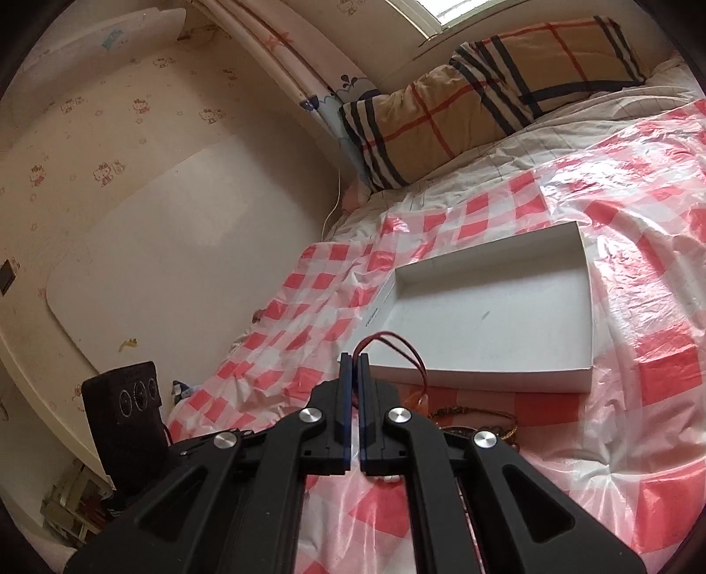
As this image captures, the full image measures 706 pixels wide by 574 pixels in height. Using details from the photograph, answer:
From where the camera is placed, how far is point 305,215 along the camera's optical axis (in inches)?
43.37

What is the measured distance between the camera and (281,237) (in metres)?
1.010

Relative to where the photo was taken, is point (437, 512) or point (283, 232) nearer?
point (437, 512)

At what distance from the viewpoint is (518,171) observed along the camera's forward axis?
48.6 cm

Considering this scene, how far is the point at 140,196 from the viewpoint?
655 mm

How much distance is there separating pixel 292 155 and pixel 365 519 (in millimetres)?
1298

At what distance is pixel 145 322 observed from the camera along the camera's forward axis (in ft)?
2.051

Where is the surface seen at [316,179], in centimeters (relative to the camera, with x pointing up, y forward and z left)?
(54.5, 117.9, 17.7)

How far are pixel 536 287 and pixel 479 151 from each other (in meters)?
0.638

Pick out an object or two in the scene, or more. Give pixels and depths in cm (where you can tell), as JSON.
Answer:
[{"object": "wall", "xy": [155, 221], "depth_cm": 68.9}, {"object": "dark red cord necklace", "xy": [399, 349]}, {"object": "box", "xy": [486, 318], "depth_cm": 27.4}]

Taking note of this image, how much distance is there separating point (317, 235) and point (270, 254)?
242 millimetres

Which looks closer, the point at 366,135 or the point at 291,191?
the point at 366,135

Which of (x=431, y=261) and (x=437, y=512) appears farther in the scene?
(x=431, y=261)

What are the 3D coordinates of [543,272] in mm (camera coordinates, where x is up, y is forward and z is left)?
(27, 252, -213)

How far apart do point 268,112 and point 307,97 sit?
362 millimetres

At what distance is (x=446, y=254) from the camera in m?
0.360

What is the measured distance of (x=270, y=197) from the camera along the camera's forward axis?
3.297 feet

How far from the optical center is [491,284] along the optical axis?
303 mm
